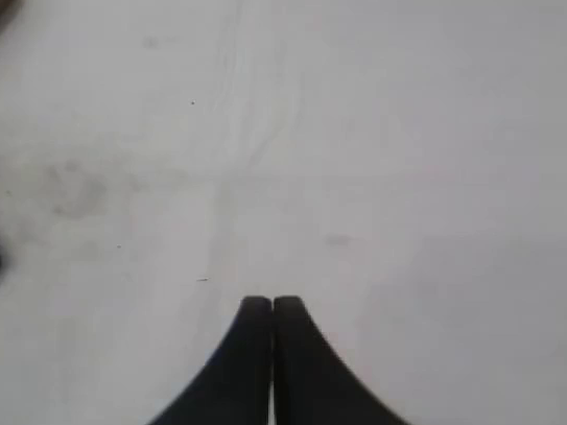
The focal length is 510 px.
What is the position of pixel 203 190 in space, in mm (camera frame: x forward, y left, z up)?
(285, 45, 12)

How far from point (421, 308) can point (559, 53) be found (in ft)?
0.775

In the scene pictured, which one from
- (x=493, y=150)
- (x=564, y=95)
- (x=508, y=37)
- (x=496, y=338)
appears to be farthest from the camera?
(x=508, y=37)

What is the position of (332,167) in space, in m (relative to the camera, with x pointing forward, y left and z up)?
(0.295, -0.028, 0.026)

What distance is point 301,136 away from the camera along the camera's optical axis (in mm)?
312

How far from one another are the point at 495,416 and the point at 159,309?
0.482 feet

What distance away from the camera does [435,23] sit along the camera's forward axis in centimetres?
39.0

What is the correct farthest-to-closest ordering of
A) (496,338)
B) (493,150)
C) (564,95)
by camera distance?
(564,95)
(493,150)
(496,338)

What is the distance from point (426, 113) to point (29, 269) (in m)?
0.244

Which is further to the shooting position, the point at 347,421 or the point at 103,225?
the point at 103,225

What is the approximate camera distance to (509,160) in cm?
29.4

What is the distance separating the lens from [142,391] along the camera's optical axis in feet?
0.703

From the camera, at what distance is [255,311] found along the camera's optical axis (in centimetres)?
10.6

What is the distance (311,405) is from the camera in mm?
75

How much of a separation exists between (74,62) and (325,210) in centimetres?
22.8

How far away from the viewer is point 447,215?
269 millimetres

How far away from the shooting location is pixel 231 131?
0.317m

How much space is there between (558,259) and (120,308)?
0.683ft

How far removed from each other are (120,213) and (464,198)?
7.27 inches

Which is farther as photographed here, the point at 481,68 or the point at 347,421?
the point at 481,68

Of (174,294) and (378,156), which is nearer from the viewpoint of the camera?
(174,294)

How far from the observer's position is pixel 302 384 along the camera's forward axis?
0.082m

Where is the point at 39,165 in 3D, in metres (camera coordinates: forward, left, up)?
(0.302, 0.145, 0.028)
